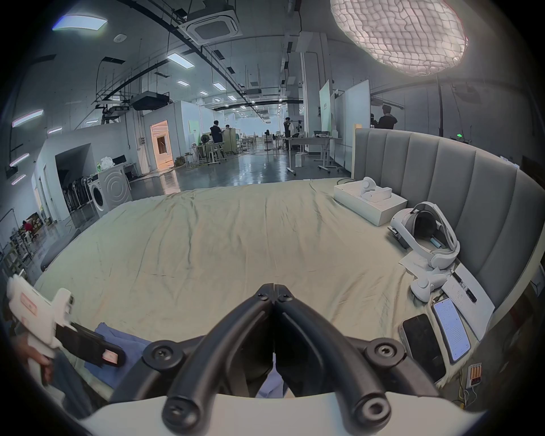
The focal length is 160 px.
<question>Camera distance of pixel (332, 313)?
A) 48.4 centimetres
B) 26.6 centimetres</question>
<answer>B</answer>
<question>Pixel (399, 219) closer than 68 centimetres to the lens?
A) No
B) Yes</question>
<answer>B</answer>
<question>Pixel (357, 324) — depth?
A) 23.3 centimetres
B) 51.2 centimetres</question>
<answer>A</answer>
